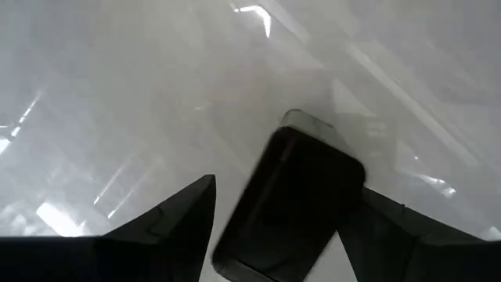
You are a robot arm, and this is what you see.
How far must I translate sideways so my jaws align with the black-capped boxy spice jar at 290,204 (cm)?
0.3 cm right

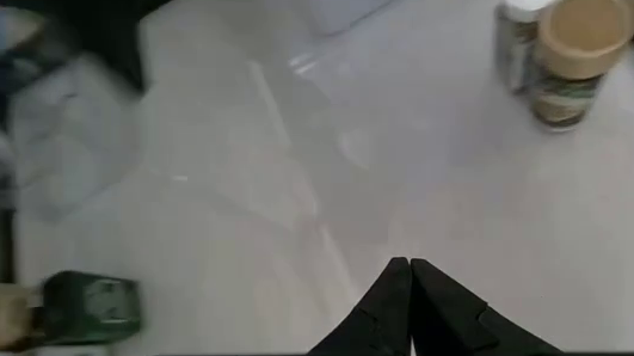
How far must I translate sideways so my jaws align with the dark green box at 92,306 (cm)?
26.6 cm left

